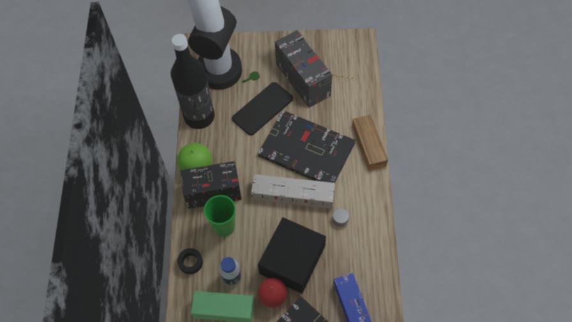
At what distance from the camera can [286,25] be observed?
2.851 m

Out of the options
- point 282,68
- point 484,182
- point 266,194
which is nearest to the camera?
point 266,194

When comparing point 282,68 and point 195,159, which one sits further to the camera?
point 282,68

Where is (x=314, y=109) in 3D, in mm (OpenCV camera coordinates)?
(70, -126, 1638)

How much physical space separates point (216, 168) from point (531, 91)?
1670 mm

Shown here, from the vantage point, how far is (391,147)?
8.443 ft

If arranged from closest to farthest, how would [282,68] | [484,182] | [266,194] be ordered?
1. [266,194]
2. [282,68]
3. [484,182]

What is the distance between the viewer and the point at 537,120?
8.575ft

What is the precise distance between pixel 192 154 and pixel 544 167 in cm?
156.1

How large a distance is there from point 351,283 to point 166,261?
3.728 ft

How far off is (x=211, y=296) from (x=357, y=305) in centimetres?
30.2

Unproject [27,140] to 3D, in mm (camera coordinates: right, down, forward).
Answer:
(-1014, -81, 2622)

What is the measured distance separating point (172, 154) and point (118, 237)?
82.4cm

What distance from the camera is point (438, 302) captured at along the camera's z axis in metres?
2.295

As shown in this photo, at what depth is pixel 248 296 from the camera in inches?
54.63

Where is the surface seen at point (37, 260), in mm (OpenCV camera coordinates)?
(-887, 357, 2394)

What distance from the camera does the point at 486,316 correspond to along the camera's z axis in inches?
89.36

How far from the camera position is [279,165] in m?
1.569

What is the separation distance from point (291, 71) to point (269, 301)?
0.562 m

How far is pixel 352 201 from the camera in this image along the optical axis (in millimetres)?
1524

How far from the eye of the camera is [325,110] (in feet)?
5.367

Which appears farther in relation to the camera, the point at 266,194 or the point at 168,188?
the point at 168,188
